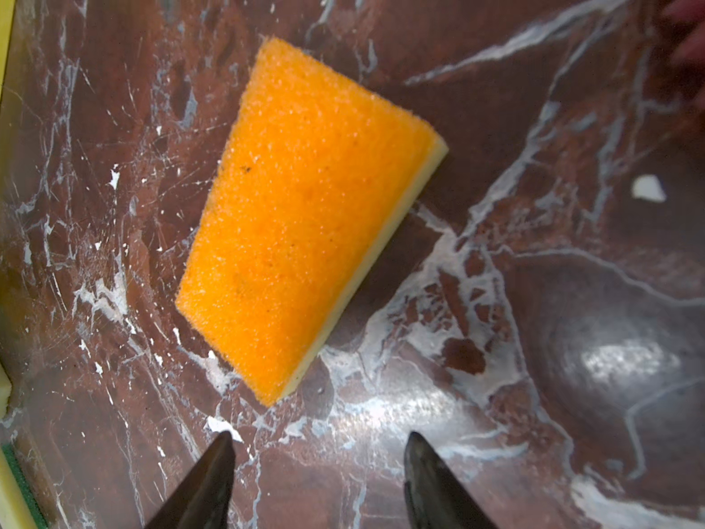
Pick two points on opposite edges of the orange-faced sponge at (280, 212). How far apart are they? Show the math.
Physical size ≈ 11.5 cm
Endpoints: (202, 335), (361, 87)
Apparent size = sqrt((361 - 202)^2 + (335 - 87)^2) = 295 px
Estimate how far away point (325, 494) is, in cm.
14.9
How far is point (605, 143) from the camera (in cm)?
8.2
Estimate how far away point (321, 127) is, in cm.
9.9
